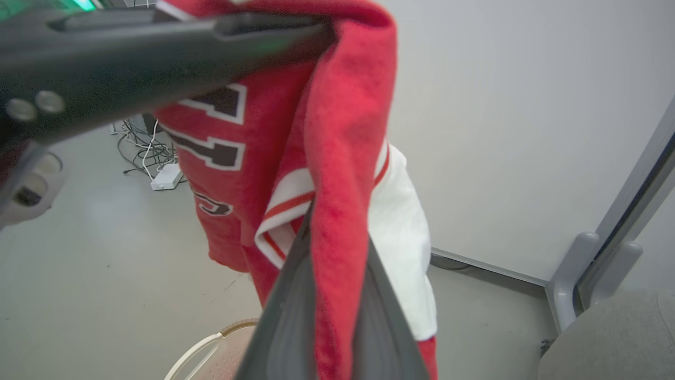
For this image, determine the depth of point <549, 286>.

That's 61.6 centimeters.

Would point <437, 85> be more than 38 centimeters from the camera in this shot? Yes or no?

yes

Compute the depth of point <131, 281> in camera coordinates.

Depth: 69.1 centimeters.

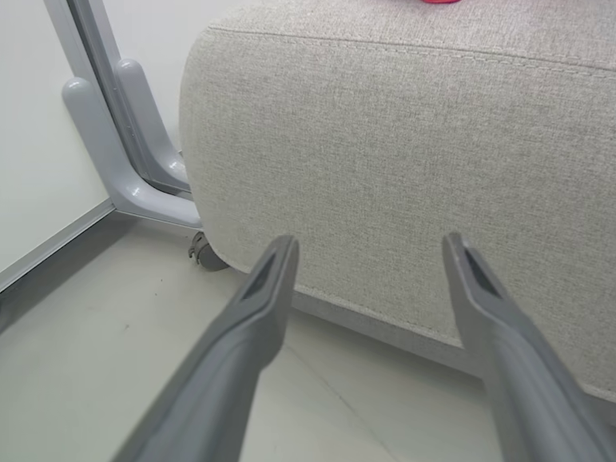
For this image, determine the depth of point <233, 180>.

That's 33.3 centimeters.

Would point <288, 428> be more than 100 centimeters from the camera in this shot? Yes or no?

no

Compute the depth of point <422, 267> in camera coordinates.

Depth: 27.2 centimeters.

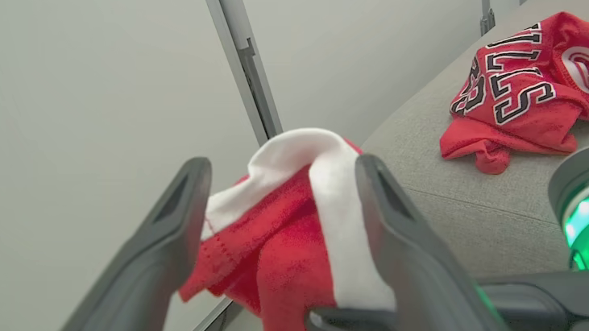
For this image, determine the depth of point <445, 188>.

That's 46.1 centimeters.

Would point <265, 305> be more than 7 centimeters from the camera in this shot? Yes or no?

yes

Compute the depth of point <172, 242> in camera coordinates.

Depth: 8.4 centimeters.

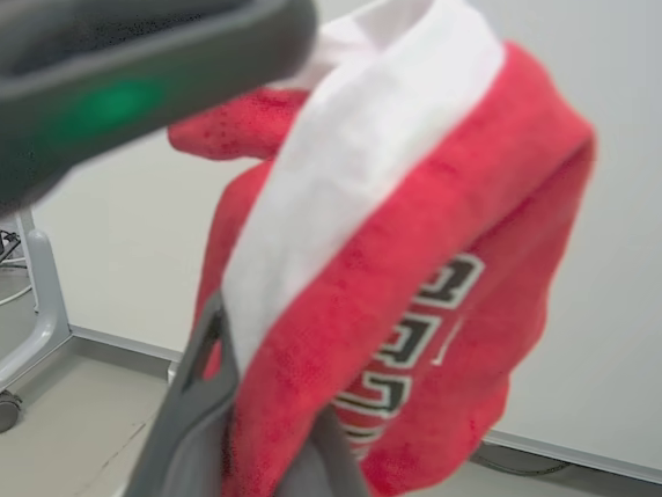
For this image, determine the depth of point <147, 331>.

That's 83.0 centimeters.

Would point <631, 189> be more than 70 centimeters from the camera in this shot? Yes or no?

no

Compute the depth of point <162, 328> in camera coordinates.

Depth: 81.6 centimeters.

